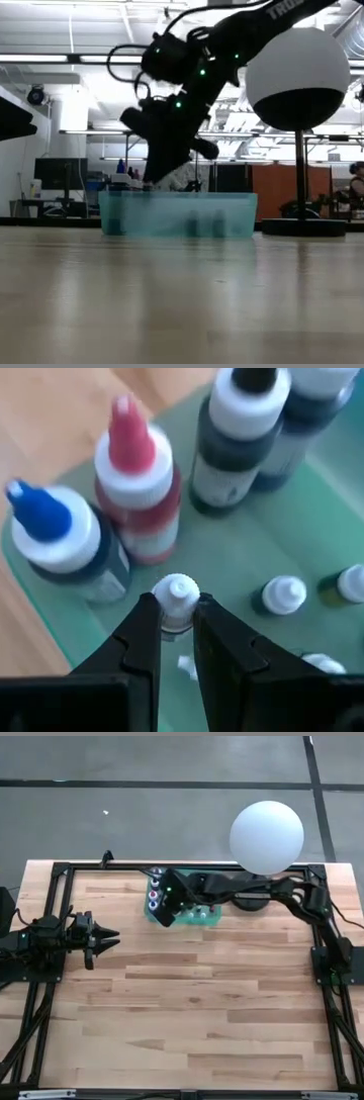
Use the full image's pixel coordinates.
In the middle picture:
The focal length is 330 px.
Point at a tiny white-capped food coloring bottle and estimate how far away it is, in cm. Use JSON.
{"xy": [175, 597], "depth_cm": 10.3}
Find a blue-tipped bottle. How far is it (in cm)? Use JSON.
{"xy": [60, 541], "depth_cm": 10.5}
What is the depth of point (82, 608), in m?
0.197
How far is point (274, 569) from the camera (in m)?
0.194
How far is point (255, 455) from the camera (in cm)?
13.9
